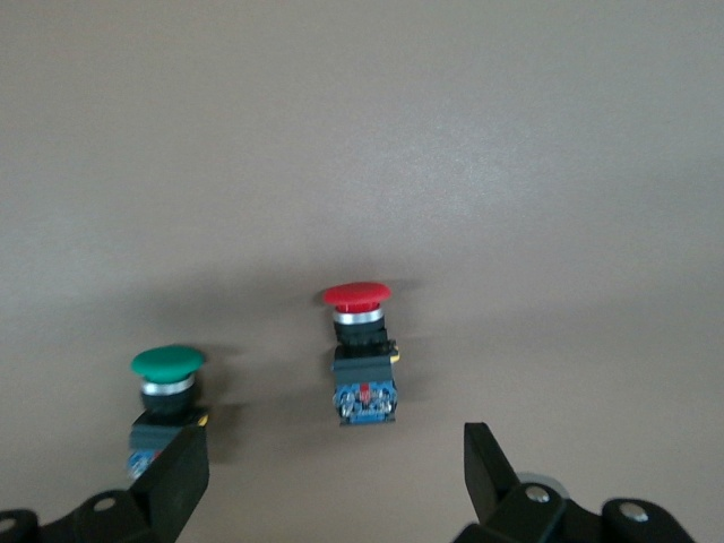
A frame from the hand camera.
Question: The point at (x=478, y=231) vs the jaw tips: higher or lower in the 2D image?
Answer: higher

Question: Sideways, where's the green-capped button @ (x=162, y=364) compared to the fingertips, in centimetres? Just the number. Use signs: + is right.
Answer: -10.5

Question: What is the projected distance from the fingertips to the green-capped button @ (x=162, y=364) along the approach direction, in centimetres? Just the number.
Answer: 8.8

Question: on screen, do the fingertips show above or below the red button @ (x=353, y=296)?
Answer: below

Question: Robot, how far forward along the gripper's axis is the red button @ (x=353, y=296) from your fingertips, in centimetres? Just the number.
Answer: 9.4

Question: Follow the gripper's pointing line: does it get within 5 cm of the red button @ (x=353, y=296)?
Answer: yep

